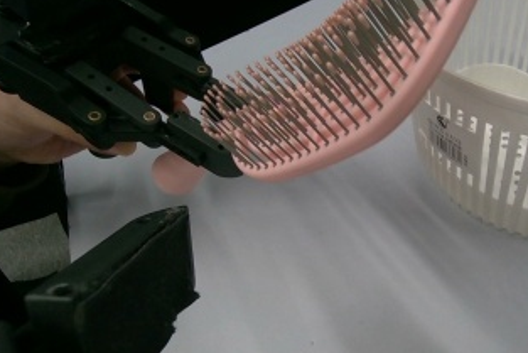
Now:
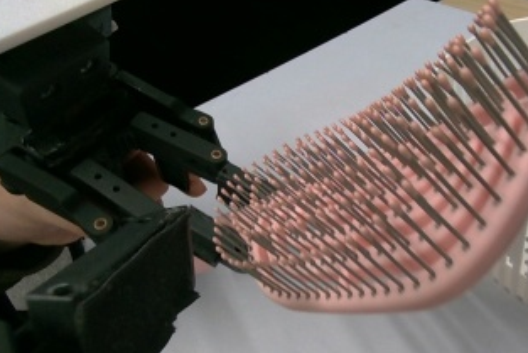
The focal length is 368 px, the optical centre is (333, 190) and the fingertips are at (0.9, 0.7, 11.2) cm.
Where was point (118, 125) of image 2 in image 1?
[110, 36]
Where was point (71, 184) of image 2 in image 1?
[67, 79]
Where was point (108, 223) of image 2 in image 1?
[102, 116]
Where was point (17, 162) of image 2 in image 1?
[14, 54]
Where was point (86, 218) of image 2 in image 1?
[81, 110]
